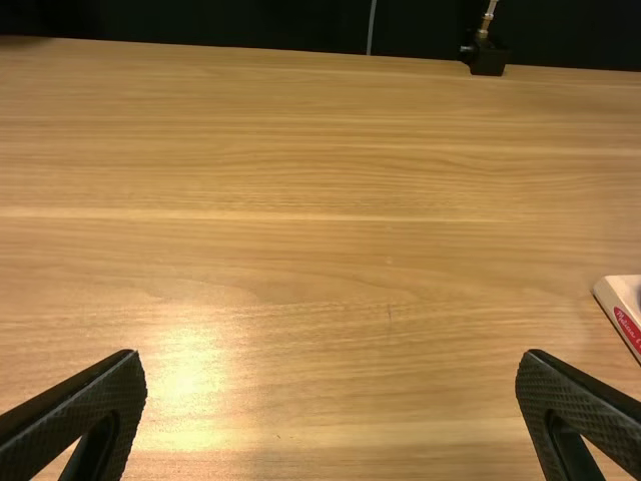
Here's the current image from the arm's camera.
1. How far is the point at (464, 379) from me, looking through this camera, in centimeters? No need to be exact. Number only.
22
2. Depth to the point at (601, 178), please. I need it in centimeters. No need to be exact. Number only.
38
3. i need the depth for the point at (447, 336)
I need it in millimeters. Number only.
241
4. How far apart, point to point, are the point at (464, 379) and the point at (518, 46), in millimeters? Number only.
550
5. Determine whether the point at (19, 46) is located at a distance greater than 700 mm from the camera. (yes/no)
no
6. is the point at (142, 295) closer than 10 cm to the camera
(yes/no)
no
